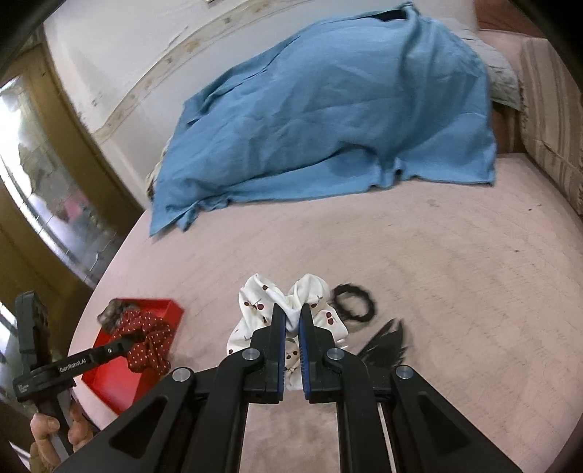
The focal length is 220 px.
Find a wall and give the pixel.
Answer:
(127, 54)

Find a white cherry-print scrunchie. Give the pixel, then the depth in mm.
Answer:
[262, 302], 126 mm

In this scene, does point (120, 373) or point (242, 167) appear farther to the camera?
point (242, 167)

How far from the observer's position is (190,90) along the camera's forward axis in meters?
0.669

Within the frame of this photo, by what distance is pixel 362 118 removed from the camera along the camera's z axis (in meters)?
0.357

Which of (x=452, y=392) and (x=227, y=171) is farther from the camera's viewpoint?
(x=227, y=171)

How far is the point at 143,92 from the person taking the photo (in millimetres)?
672

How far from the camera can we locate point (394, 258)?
0.281 meters

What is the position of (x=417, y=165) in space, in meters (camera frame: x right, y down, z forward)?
(0.266, -0.176, 0.376)

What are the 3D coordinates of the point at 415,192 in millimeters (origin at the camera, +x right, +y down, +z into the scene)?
(233, -107, 347)

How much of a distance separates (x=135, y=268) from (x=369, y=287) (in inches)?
24.74

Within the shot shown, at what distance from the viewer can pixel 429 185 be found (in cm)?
34.5

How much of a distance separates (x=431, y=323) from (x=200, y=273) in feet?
1.306

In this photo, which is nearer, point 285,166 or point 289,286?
point 289,286

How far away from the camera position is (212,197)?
1.965ft

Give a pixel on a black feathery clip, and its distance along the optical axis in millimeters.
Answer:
(386, 344), 190 millimeters

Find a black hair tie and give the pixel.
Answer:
(355, 302)

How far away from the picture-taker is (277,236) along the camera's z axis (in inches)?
16.05

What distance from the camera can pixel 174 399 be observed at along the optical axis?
0.049 meters

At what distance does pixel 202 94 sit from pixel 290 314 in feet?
2.898

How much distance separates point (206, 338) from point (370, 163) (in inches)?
17.76

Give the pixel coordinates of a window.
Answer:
(47,163)
